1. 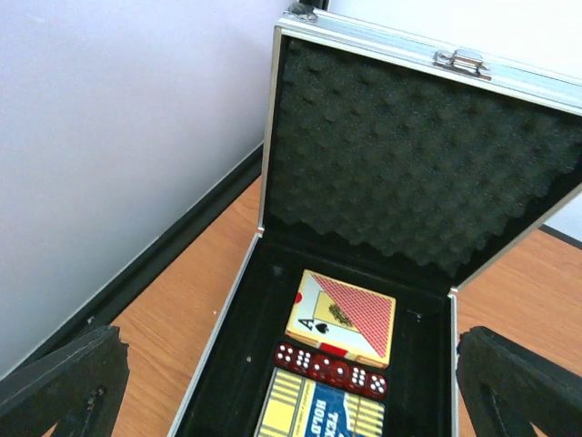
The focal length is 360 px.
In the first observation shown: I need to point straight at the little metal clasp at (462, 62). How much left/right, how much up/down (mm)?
91 right / 69 up
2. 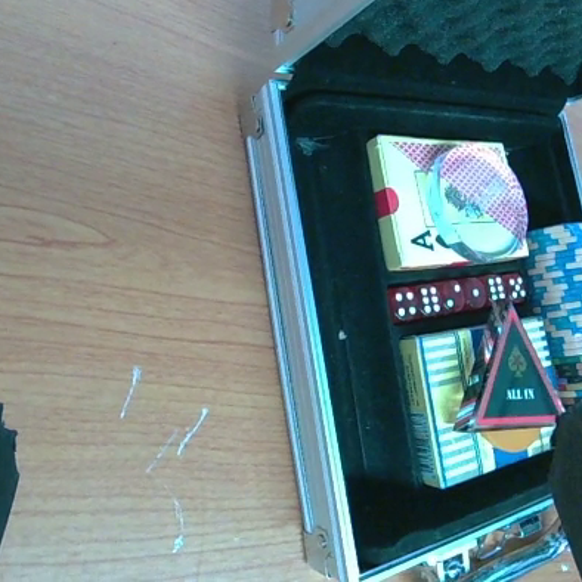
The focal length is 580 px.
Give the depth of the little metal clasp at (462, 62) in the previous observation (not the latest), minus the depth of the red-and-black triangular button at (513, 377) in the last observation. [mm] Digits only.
-74
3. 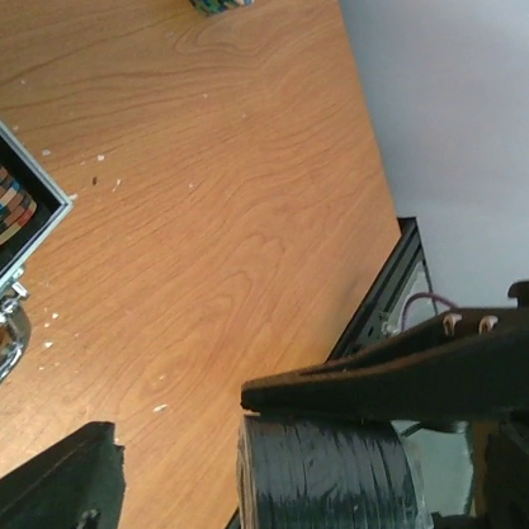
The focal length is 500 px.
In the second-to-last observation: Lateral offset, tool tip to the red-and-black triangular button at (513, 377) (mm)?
106 right
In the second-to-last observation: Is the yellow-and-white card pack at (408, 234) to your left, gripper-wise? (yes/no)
no
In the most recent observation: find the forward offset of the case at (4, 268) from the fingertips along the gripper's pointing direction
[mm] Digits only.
117
